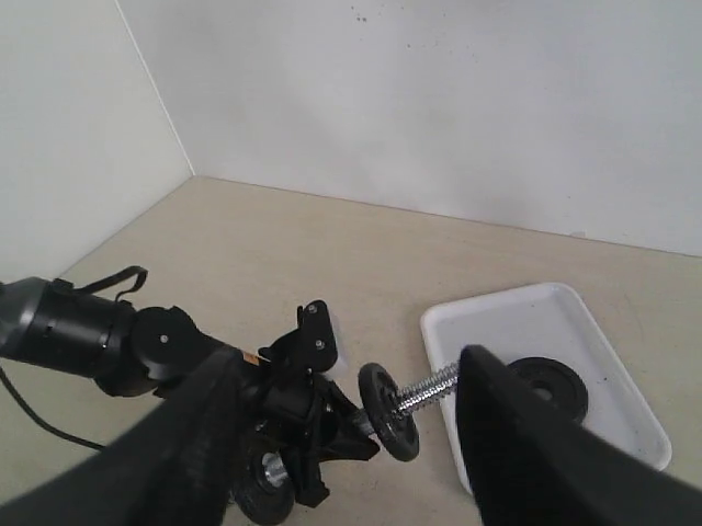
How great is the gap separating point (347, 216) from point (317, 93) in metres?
0.217

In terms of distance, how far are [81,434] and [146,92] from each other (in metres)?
0.647

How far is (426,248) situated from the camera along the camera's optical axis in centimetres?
84.0

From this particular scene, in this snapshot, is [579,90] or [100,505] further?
[579,90]

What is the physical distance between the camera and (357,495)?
0.542m

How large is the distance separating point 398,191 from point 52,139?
1.913 ft

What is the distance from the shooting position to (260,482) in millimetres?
459

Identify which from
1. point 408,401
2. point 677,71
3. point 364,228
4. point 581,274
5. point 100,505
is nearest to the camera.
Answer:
point 100,505

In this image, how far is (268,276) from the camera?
0.856m

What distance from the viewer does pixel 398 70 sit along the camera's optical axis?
2.510ft

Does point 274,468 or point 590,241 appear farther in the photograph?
point 590,241

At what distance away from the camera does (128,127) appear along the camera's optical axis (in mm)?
1030

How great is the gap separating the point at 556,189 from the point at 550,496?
0.742m

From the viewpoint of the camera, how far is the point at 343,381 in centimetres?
65.9

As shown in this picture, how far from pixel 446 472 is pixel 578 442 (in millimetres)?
512

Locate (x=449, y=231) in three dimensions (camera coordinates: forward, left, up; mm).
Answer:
(862, -159, 8)

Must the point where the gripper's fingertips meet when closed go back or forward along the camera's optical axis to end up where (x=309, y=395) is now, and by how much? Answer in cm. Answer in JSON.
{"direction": "forward", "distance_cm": 30.5}

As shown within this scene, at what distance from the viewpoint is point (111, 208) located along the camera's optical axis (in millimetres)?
1033

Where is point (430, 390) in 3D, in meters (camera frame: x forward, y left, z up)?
(0.446, -0.067, -0.127)

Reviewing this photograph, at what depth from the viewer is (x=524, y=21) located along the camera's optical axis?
0.634 metres

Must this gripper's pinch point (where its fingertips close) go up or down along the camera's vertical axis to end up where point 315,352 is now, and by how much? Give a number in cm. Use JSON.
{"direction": "down", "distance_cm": 5.9}

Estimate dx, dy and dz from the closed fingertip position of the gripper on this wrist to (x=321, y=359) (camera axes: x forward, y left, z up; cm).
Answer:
(31.0, 2.3, -6.4)

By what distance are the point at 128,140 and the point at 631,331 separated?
89.7cm

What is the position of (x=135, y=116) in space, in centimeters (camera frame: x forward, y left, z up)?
(104.1, 40.9, 23.0)

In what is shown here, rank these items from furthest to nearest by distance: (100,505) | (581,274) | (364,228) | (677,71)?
(364,228), (581,274), (677,71), (100,505)

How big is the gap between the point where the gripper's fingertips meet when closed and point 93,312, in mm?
339
